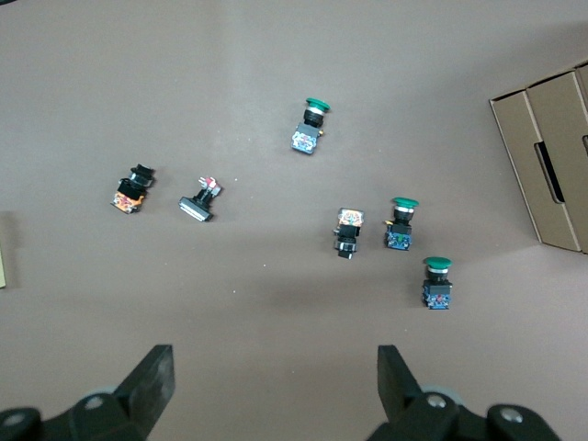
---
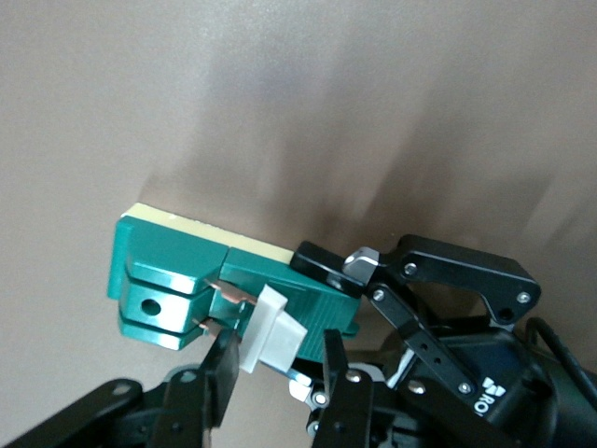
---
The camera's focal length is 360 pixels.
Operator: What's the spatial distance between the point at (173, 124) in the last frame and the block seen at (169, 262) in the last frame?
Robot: 64 millimeters
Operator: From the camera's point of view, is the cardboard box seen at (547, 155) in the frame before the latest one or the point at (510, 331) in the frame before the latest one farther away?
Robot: The point at (510, 331) in the frame before the latest one
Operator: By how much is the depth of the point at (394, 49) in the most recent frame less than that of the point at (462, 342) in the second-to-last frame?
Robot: 431 millimeters
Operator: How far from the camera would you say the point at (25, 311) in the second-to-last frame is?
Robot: 599 millimeters
